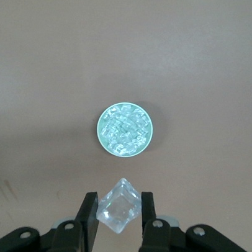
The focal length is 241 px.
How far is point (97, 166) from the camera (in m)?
0.65
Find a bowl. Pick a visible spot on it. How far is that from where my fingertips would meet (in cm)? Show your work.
Where the fingertips would meet: pixel (118, 205), depth ≈ 16.4 cm
Bowl: pixel (100, 130), depth ≈ 59.3 cm
Forward = object depth − fingertip depth = 59.3 − 16.4 = 42.9 cm
Right of the fingertips ≈ -7.4 cm
Down from the fingertips ≈ -2.8 cm
Straight-line distance = √(forward² + right² + down²) = √(42.9² + (-7.4)² + (-2.8)²) = 43.6 cm
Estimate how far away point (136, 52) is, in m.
0.61
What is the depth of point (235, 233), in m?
0.68
